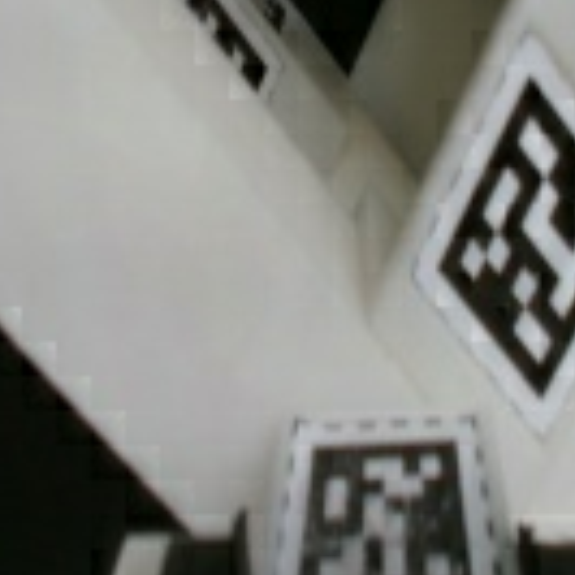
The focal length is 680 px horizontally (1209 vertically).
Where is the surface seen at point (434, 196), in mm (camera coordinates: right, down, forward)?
(22, -8, 99)

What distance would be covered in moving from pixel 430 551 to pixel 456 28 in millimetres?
130

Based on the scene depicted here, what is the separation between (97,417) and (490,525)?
0.060 metres

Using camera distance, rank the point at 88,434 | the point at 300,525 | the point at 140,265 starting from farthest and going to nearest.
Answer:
1. the point at 88,434
2. the point at 140,265
3. the point at 300,525

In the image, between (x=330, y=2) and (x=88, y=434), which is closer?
(x=330, y=2)

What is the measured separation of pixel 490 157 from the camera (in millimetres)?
98

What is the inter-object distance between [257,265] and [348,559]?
3.3 cm

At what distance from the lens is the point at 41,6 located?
9.6 cm

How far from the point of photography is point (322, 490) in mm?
84

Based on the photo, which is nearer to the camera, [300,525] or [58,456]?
[300,525]

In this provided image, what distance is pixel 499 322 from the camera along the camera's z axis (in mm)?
103

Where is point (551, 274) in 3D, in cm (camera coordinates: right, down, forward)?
(4.0, -0.1, 10.1)

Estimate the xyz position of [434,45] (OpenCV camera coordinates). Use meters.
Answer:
(0.042, -0.039, 0.191)

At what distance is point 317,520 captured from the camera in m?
0.082

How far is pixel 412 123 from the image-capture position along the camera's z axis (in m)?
0.195

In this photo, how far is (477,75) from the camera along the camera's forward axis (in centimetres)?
9.6

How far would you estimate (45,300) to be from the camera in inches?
4.10

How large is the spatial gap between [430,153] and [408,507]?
123 millimetres

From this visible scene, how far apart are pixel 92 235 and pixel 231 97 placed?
0.084 feet

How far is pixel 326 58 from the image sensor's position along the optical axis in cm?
19.2

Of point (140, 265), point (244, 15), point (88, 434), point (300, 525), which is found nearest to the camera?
point (300, 525)

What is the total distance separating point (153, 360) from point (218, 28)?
0.281ft

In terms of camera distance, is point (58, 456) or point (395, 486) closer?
point (395, 486)
